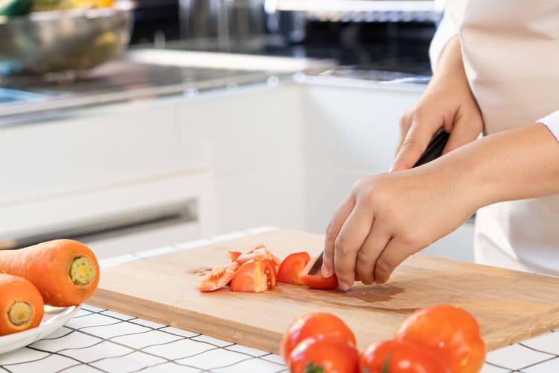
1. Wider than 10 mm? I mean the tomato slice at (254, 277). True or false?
True
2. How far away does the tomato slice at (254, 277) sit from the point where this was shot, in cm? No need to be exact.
Approximately 159 cm
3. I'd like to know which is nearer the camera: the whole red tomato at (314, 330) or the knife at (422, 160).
The whole red tomato
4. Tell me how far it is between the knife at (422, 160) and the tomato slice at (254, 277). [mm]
Approximately 286 mm
